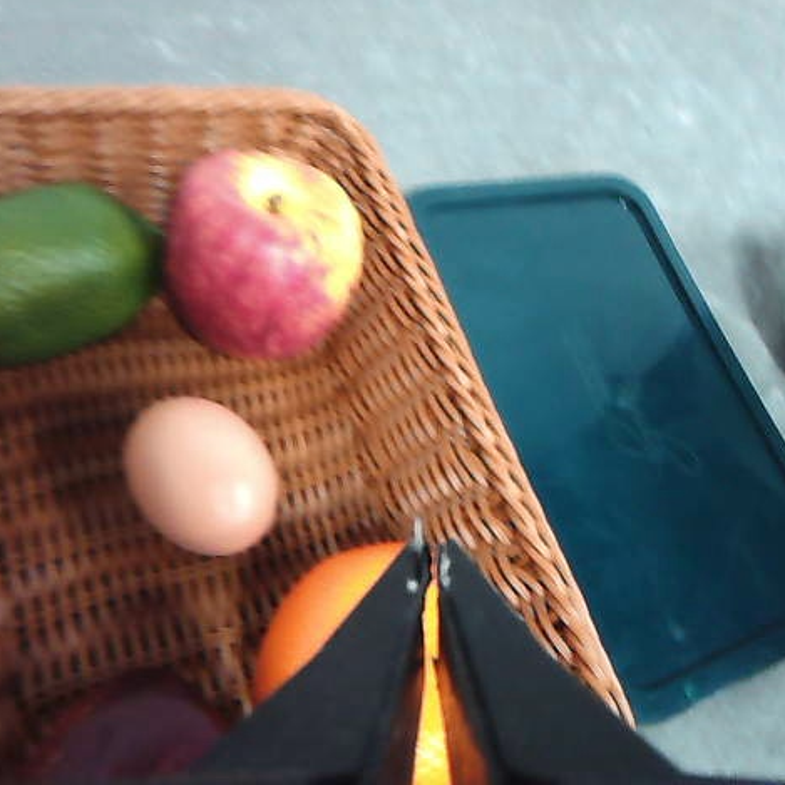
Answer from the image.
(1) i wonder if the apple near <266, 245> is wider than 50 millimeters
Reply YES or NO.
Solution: YES
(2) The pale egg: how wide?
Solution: 58 millimeters
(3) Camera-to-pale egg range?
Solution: 244 millimeters
